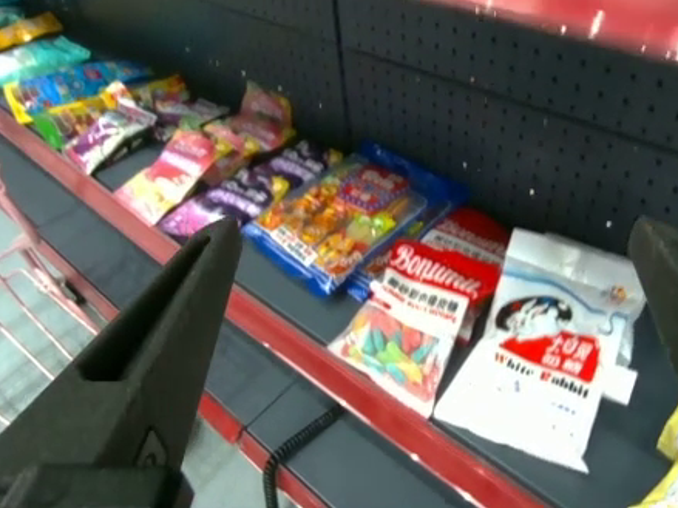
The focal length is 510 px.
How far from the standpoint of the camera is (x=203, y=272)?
0.110 m

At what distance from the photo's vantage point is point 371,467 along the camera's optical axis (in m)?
0.827

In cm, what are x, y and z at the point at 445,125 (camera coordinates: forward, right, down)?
(62.8, 13.6, -16.2)

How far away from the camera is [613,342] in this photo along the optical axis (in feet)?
1.460

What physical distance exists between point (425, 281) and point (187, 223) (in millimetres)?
334

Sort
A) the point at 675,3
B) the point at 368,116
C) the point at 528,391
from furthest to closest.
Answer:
the point at 368,116, the point at 528,391, the point at 675,3

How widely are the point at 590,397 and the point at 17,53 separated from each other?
1.205 m

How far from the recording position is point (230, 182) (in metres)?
0.742

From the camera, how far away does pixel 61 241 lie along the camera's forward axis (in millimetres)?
1293

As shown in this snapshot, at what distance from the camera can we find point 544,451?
1.368 feet

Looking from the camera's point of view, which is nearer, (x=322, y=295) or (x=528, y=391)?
(x=528, y=391)

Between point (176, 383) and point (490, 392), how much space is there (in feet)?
1.330

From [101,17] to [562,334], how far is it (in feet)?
3.675

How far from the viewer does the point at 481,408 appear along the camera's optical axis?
448 mm

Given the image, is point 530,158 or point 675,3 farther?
point 530,158

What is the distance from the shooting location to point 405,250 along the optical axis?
0.561 meters

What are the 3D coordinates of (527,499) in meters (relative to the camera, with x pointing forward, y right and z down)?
(0.411, 0.160, 0.208)

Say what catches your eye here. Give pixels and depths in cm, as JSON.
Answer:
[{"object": "blue pack", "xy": [342, 220], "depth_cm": 62.5}, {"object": "red pack", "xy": [419, 308], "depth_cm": 51.5}, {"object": "white pack", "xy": [558, 358], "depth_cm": 44.4}]
